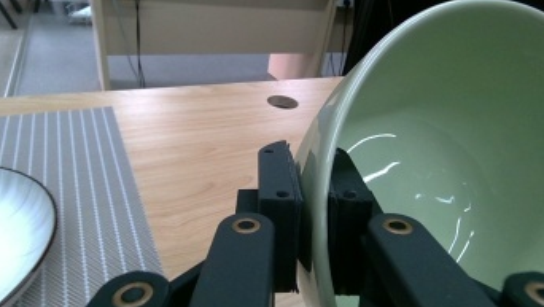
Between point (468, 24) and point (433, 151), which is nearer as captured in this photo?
point (468, 24)

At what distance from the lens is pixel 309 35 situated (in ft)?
6.337

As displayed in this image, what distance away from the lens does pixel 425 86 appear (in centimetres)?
12.0

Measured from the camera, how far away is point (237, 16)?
1.668 metres

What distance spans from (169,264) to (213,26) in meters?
1.553

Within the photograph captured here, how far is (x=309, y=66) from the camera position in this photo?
211.4 cm

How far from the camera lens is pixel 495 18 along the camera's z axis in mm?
98

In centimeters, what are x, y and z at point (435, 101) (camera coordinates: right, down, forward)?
(5.9, -1.9, 12.6)

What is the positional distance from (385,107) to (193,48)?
165.0 centimetres

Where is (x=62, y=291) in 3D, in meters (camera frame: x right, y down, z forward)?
(-0.141, 0.093, 0.230)

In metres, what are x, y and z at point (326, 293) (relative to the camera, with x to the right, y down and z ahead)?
(0.012, 0.030, 0.073)

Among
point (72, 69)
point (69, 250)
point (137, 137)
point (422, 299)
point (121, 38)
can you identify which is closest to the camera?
point (422, 299)

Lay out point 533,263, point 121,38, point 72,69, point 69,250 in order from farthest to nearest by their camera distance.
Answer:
point 72,69, point 121,38, point 69,250, point 533,263

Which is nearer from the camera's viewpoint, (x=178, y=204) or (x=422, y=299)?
(x=422, y=299)

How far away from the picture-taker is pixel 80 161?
13.76 inches

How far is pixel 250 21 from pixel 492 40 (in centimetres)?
173.9

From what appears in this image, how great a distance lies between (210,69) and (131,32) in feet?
3.146

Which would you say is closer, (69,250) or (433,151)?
(433,151)

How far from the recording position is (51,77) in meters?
2.019

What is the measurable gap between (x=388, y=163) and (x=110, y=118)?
383 mm

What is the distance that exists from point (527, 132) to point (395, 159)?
4.5cm

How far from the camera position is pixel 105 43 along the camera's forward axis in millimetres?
1493

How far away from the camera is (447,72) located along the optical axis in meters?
0.112
